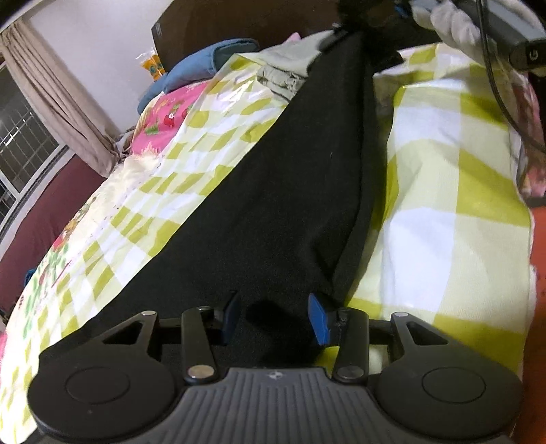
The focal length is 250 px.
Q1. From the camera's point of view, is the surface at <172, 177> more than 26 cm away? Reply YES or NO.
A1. YES

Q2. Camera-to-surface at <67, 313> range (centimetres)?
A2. 32.7 cm

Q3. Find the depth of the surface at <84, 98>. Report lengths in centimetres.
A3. 150.3 cm

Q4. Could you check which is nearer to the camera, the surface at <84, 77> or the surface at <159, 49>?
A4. the surface at <159, 49>

